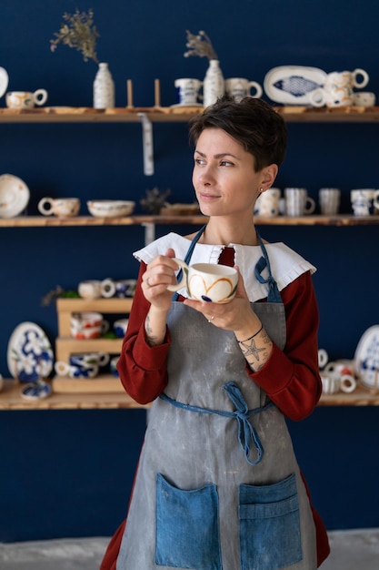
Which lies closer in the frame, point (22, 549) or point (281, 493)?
point (281, 493)

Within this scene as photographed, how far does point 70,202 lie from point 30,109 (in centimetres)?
32

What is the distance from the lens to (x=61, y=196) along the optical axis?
2365 millimetres

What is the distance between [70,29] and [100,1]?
18cm

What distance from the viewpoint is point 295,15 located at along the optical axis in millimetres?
2285

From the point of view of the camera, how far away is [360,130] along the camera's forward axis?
2.38m

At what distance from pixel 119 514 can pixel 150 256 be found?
1.58m

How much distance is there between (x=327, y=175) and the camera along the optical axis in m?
2.39

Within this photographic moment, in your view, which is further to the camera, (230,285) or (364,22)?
(364,22)

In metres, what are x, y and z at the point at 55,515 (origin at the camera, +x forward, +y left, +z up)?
(2.56, 0.54, -0.93)

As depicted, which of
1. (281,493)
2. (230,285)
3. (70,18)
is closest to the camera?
(230,285)

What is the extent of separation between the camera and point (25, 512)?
8.38ft

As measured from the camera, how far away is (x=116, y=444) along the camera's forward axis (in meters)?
2.54

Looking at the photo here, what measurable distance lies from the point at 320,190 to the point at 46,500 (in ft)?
5.28

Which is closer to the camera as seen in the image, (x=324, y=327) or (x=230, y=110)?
(x=230, y=110)

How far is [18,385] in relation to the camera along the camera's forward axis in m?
2.38

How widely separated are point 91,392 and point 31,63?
1.20 metres

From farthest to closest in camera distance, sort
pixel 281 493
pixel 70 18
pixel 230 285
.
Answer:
pixel 70 18 → pixel 281 493 → pixel 230 285

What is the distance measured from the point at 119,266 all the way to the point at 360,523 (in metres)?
1.45

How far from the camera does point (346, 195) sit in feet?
7.89

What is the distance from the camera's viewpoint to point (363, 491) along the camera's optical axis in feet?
8.55

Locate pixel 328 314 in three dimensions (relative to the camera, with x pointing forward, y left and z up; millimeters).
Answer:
(2479, -541, -115)

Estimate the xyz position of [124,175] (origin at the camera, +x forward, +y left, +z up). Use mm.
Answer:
(2361, 242, 406)
